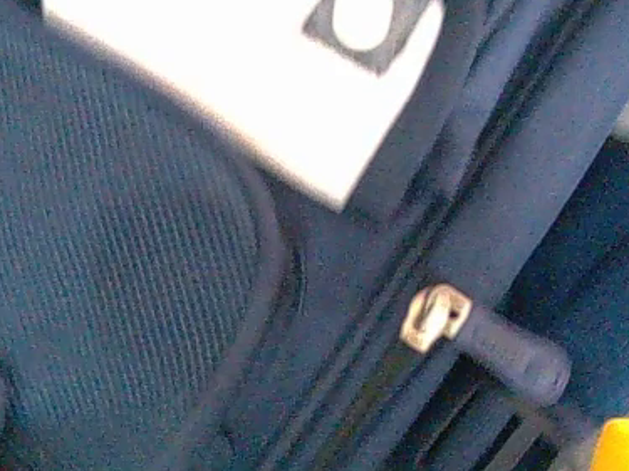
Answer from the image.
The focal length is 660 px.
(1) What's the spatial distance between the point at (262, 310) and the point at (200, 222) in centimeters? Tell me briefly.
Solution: Approximately 2.5 cm.
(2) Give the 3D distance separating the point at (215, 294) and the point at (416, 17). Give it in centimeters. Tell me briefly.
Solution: ~8.3 cm
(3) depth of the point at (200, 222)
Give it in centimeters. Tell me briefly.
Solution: That's 15.0 cm.
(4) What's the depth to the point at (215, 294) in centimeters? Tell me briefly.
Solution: Somewhere near 14.7 cm.
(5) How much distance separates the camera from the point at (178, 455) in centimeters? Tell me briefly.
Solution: Around 14.6 cm.
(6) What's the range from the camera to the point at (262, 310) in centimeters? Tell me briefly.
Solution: Around 14.5 cm.
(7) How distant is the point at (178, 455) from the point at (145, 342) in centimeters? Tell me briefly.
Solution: Somewhere around 2.6 cm.
